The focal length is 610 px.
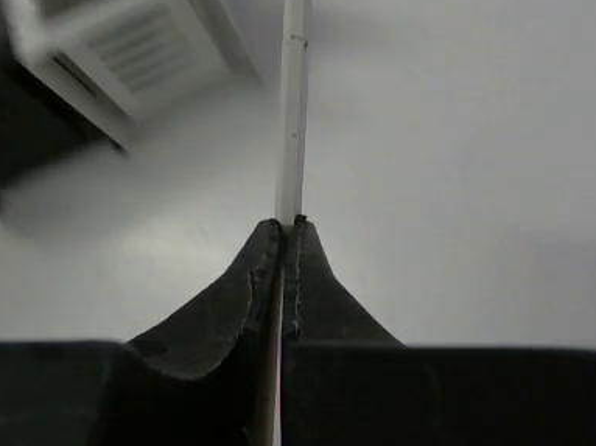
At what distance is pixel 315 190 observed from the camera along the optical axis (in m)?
0.394

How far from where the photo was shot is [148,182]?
1.376 ft

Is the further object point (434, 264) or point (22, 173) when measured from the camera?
point (22, 173)

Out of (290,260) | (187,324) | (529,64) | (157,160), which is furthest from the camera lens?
(157,160)

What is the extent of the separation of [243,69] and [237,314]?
341 mm

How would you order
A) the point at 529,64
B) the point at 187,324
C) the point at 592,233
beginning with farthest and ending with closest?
1. the point at 529,64
2. the point at 592,233
3. the point at 187,324

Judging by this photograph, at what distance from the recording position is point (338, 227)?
0.384 metres

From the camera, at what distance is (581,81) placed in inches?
14.87

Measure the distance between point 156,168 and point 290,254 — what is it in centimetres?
32.0

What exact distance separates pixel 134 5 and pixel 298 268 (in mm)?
243

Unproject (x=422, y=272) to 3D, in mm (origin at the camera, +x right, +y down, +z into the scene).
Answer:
(74, 29, 367)

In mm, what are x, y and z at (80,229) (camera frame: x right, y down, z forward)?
(-149, 4, 421)

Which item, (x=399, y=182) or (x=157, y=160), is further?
(x=157, y=160)

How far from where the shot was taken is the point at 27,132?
385 mm

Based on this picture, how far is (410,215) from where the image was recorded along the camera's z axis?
37.8 cm

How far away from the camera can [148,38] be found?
1.103ft

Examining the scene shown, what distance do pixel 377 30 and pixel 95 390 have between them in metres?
0.414

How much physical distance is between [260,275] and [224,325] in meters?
0.022

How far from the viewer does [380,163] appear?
0.390m

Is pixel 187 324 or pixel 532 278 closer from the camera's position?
pixel 187 324

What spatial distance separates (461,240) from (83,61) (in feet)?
0.791

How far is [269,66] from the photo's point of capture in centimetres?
42.3

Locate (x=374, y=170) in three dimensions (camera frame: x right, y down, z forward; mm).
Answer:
(49, -34, 390)
